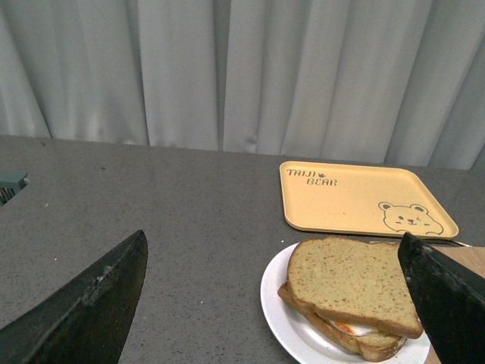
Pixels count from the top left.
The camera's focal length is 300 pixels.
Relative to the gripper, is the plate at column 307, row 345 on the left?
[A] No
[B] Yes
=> A
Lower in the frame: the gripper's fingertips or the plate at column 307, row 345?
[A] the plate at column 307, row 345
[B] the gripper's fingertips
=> A
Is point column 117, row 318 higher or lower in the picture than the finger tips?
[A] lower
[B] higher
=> A
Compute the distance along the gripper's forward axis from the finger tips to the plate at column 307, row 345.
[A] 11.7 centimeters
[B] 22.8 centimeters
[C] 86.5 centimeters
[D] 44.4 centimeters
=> A
